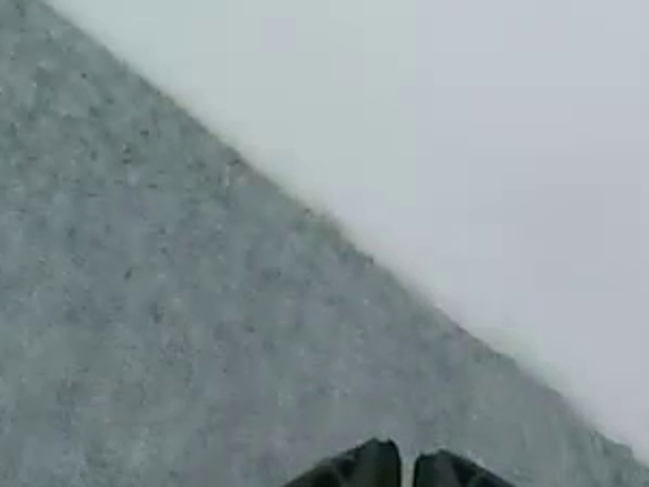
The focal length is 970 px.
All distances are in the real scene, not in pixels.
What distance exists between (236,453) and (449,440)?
0.080 meters

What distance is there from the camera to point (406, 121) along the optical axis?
320 mm

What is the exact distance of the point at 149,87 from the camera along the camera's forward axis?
349mm

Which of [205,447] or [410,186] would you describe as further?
[410,186]

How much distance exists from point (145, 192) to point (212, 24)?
57 millimetres

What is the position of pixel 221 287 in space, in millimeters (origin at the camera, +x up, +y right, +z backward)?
(-14, -32, -315)

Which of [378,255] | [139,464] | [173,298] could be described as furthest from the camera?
[378,255]

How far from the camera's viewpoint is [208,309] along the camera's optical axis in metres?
0.308

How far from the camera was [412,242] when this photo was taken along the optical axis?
13.71 inches

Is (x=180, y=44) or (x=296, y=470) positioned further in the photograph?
(x=180, y=44)

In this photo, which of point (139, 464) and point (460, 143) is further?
point (460, 143)

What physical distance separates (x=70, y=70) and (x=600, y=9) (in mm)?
171

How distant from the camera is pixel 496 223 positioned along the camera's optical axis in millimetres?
331

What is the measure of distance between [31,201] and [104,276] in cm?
3.0

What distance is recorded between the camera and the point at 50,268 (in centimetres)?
28.9

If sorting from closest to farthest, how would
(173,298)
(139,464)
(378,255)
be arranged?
(139,464), (173,298), (378,255)

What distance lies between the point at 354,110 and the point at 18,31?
0.108 m

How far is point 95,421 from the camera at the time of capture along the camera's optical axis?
26.8cm

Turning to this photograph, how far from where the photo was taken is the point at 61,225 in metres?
0.299

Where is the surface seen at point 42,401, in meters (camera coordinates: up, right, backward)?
(-0.041, -0.071, -0.264)

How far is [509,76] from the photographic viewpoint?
0.297 m

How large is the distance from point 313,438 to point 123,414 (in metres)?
0.058

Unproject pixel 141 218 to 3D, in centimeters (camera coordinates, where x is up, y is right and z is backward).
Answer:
(0.7, -5.5, -31.5)
